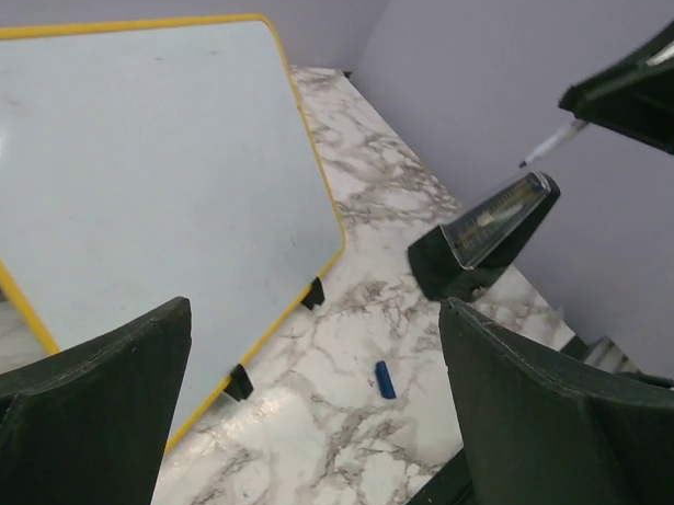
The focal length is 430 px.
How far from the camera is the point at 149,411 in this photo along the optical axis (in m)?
0.113

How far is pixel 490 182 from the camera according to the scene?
2.649ft

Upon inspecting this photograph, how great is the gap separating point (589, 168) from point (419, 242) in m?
0.320

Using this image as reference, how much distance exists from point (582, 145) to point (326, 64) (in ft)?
1.752

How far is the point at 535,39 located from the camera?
2.301 feet

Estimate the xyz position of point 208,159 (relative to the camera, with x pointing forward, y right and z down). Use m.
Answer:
(0.363, -0.109, -0.079)

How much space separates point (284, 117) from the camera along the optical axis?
0.463m

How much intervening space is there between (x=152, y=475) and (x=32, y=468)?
0.166 ft

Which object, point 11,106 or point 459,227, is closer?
point 11,106

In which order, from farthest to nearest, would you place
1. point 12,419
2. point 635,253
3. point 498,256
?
1. point 635,253
2. point 498,256
3. point 12,419

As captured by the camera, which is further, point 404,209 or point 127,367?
point 404,209

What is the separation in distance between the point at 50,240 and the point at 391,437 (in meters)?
0.349

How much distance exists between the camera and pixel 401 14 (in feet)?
2.852

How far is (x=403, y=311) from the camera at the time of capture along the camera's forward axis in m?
0.555

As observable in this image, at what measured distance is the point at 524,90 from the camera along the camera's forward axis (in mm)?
730

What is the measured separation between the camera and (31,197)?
0.798ft

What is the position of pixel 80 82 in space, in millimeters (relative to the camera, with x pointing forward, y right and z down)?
(274, -166, -110)

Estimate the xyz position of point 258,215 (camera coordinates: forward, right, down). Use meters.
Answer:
(0.411, -0.075, -0.036)

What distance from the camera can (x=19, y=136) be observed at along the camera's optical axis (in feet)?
0.790

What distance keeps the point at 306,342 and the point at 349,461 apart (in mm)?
125

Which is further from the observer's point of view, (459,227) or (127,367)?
(459,227)

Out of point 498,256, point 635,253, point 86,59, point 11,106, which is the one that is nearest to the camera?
point 11,106

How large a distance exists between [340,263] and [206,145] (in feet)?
0.823
